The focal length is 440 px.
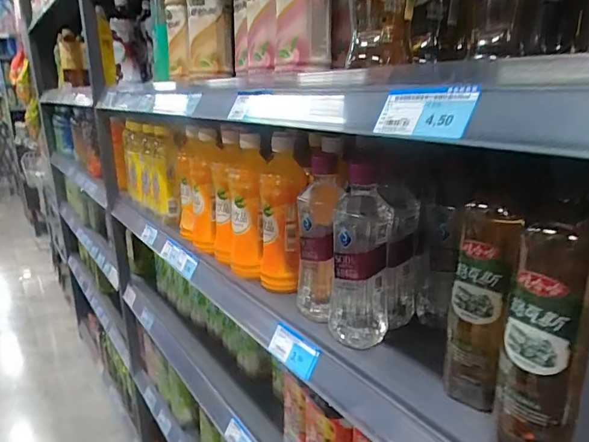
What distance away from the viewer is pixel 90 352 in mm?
2459

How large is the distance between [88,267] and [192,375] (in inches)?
57.67

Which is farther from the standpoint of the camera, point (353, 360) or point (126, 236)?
point (126, 236)

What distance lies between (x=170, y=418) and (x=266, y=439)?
0.552 m

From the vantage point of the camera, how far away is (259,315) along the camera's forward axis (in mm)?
585

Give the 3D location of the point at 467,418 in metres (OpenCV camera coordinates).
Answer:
(0.150, 0.171, 0.385)

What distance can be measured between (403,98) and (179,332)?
85.9 centimetres

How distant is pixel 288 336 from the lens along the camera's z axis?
0.533 metres

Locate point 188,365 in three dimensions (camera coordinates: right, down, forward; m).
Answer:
(-0.226, 0.306, 0.943)

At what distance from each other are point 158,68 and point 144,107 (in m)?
0.085

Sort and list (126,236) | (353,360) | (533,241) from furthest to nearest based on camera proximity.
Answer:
(126,236) → (353,360) → (533,241)

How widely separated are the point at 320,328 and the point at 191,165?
0.383 metres

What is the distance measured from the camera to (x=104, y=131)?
4.051 ft

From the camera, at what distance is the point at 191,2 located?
67.0 cm

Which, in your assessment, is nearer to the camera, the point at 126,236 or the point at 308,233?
the point at 308,233

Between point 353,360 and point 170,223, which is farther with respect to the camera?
point 170,223

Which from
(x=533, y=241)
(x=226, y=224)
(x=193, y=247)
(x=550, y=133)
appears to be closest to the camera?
(x=550, y=133)

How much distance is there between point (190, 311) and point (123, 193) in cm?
40.8

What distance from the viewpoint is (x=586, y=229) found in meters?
0.284

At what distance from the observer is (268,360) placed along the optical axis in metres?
0.781

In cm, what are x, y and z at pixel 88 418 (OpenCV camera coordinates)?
(-93.7, 90.1, 202.3)

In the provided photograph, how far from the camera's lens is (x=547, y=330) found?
29.2cm

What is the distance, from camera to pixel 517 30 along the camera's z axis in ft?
1.299
